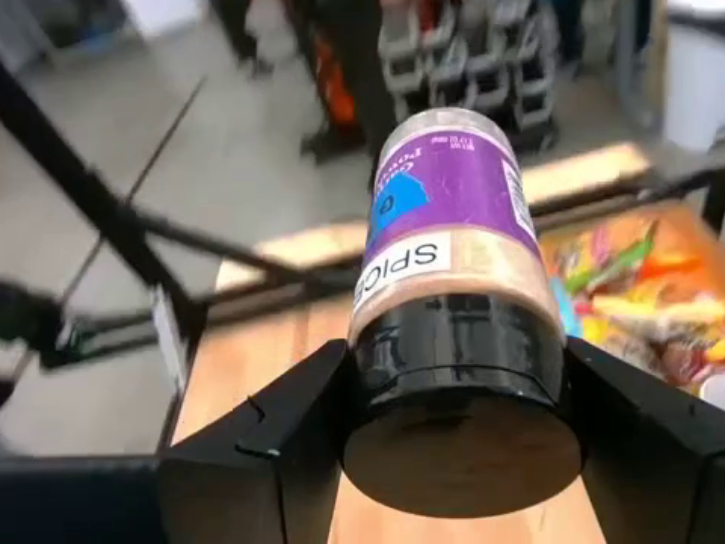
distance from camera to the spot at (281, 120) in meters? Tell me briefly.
Around 3.53 meters.
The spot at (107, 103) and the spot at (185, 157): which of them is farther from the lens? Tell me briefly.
I'd go with the spot at (107, 103).
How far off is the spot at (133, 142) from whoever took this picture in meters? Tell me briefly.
It's roughly 4.12 meters from the lens.
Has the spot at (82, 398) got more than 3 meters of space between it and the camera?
no
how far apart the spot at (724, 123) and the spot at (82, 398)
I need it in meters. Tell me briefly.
~2.93 meters
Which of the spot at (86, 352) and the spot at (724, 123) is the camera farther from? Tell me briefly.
The spot at (724, 123) sits farther back.
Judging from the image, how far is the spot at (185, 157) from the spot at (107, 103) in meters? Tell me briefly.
I'd say 2.29 meters.
